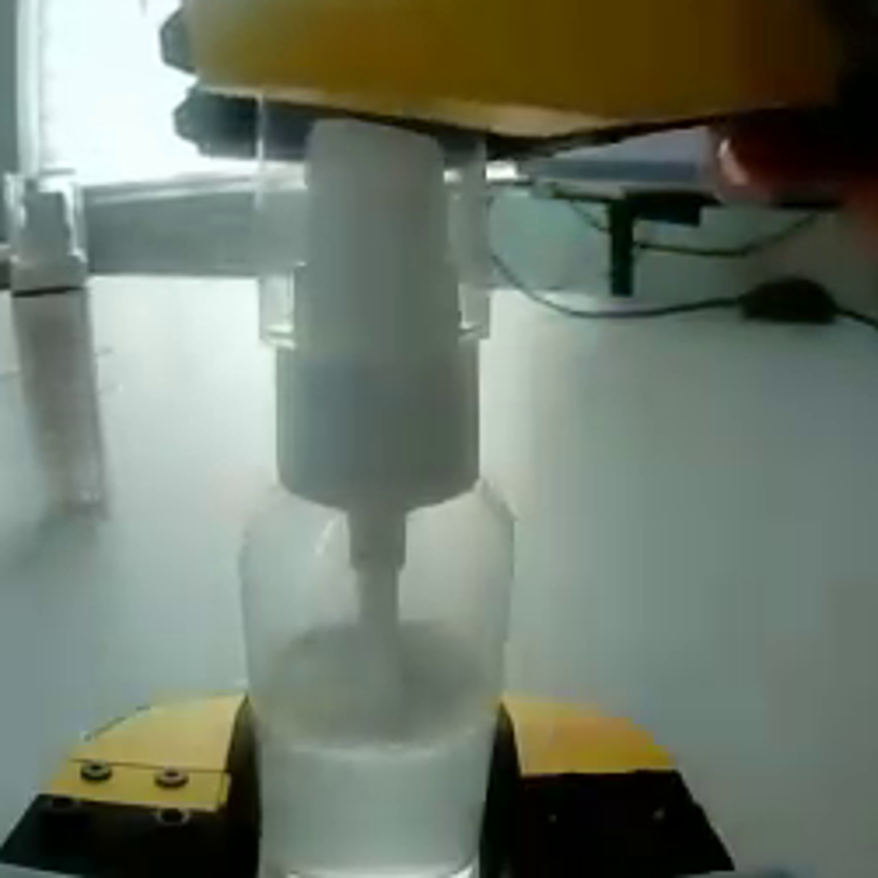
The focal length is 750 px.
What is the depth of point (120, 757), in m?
0.090
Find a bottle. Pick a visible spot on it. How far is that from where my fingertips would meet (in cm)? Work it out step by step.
Where the fingertips would meet: pixel (326, 681), depth: about 12.4 cm
Bottle: pixel (376, 557), depth: about 8.1 cm
Ahead = object depth - fingertip depth = 8.1 - 12.4 = -4.3 cm
Right of the fingertips: about 0.6 cm
Down from the fingertips: about -3.2 cm
Distance = sqrt(ahead^2 + right^2 + down^2) = sqrt((-4.3)^2 + 0.6^2 + (-3.2)^2) = 5.4 cm
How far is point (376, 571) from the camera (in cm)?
8.1
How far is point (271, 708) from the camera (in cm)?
9.2
